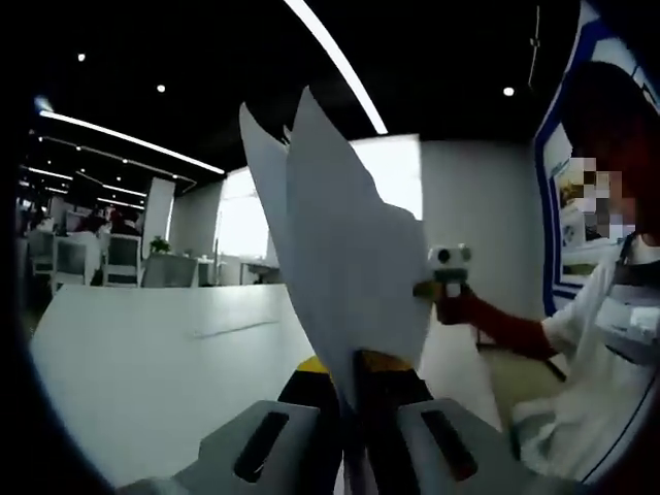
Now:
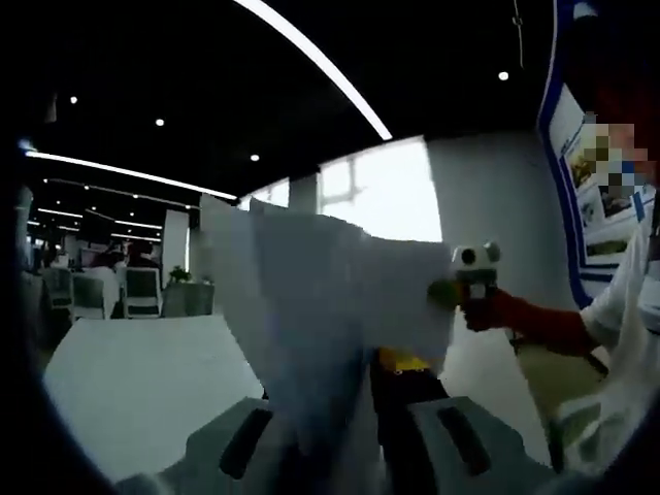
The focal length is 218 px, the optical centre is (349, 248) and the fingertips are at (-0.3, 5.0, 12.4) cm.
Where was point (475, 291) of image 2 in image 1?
[451, 290]
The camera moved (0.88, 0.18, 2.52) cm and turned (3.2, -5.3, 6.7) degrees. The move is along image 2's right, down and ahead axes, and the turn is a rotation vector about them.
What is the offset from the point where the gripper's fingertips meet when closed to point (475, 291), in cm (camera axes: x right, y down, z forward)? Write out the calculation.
Same point in image 1: (451, 290)
Lens distortion: too large to triangulate
Depth by eye ≈ 29.4 cm
Right of the camera ≈ 19.7 cm
Down from the camera ≈ 6.7 cm
From the fingertips = (right, down, depth) − fingertips = (19.7, 6.7, 29.4) − (-0.3, 5.0, 12.4) = (20.0, 1.7, 17.0) cm
Is that point where the fingertips would close? no
